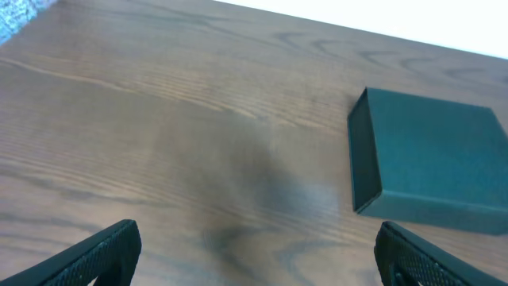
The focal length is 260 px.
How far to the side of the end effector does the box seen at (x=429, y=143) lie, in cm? right: 23.7cm
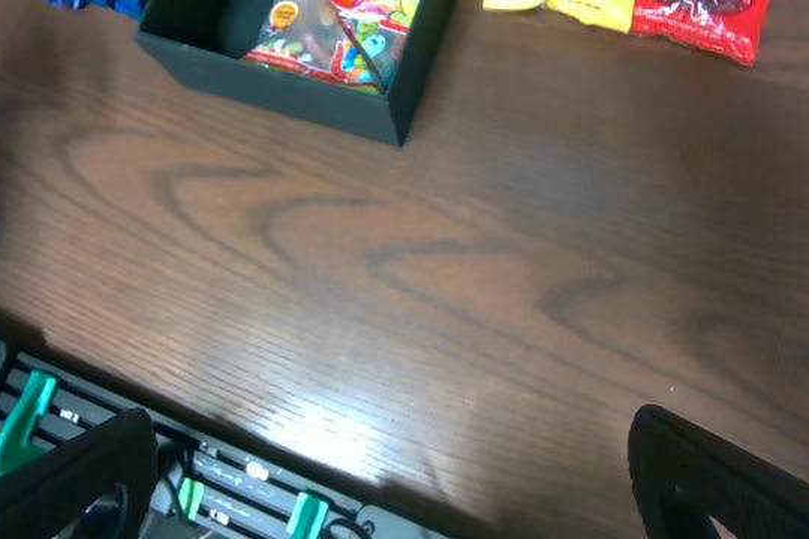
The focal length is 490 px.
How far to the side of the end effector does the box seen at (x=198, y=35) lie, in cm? left: 15.9cm
